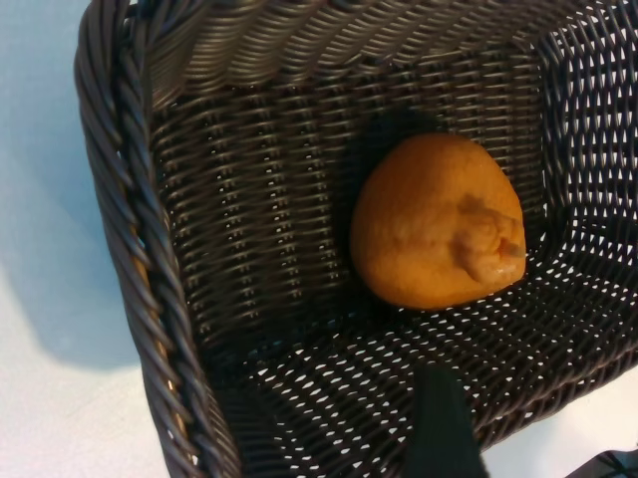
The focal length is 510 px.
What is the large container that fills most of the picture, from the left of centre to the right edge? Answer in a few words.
A dark wicker basket

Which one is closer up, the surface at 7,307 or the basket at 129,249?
basket at 129,249

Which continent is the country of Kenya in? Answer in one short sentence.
Kenya is in Africa.

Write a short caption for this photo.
Rounded item in a woven basket

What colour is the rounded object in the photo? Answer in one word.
Orange

